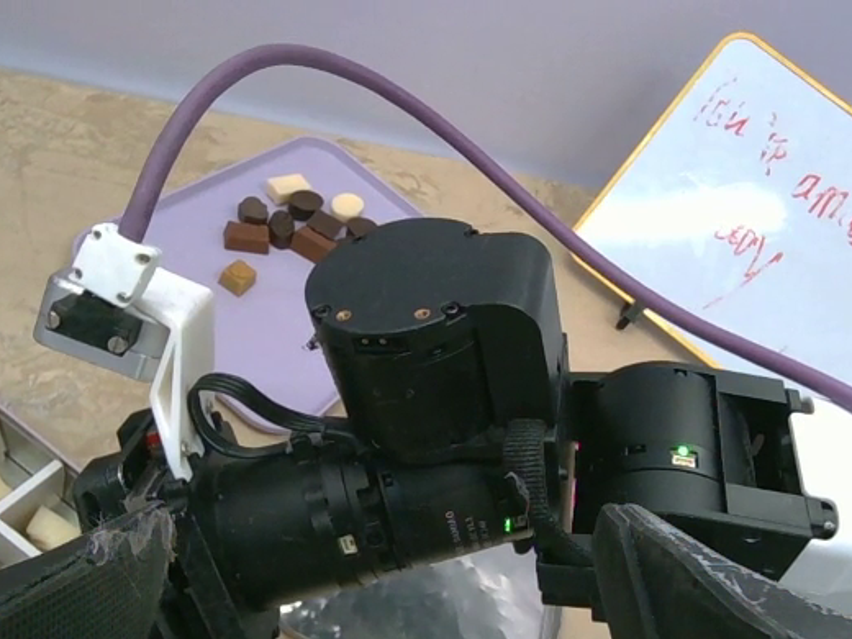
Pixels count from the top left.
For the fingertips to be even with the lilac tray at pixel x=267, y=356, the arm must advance 299 millimeters.
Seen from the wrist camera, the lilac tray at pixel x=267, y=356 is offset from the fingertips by 117 millimeters to the left.
